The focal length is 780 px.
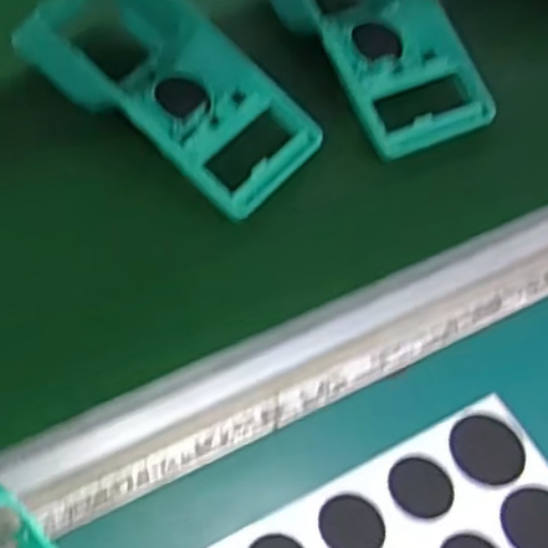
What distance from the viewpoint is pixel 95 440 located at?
361 mm

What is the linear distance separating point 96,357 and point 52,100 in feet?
0.531

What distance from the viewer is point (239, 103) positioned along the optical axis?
18.15 inches

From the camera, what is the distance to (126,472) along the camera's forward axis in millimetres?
352

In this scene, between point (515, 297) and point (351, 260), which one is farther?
point (351, 260)

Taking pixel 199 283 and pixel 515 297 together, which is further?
pixel 199 283

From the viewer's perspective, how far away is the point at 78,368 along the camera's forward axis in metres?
0.475

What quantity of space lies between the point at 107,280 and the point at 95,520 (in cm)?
17.1

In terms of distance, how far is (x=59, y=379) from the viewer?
1.561 ft

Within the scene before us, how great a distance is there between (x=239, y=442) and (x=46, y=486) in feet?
0.296

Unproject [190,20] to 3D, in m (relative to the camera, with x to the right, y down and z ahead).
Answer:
(-0.052, -0.155, 0.469)

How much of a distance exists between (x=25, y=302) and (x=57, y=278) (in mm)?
26

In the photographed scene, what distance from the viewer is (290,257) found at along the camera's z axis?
1.554ft

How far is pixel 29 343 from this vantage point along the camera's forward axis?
47.6 cm

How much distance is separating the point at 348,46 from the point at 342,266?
139 millimetres

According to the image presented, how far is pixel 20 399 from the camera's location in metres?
0.475

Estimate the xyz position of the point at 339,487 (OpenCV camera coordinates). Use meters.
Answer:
(0.028, 0.095, 0.357)

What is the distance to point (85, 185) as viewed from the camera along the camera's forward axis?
47.1 centimetres

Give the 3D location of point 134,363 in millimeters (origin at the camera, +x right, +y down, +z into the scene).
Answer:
(-87, 55, 474)

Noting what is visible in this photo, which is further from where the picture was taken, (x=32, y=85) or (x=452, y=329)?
(x=32, y=85)

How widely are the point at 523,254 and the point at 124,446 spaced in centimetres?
23.9
